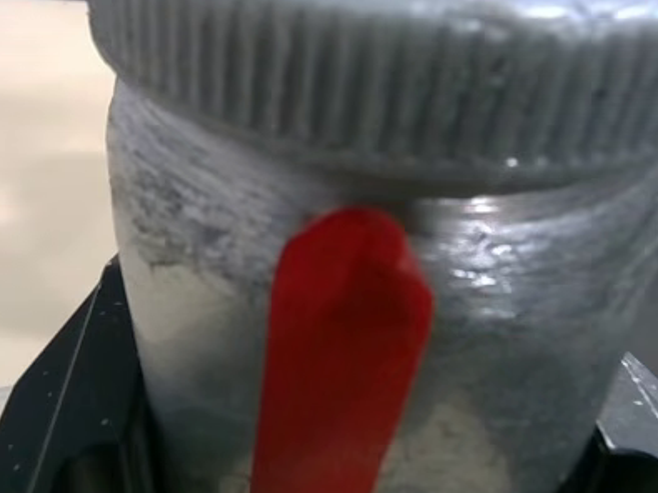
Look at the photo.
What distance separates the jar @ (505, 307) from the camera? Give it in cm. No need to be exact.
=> Estimated at 5 cm.
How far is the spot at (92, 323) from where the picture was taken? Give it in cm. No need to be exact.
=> 7 cm.
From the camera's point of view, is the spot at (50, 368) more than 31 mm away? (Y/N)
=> Y
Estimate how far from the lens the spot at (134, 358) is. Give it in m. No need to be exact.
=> Close to 0.06 m.
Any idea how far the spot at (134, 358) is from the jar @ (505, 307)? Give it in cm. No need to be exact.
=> Around 4 cm, point to point.
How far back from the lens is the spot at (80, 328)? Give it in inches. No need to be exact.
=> It's roughly 3 in from the lens.
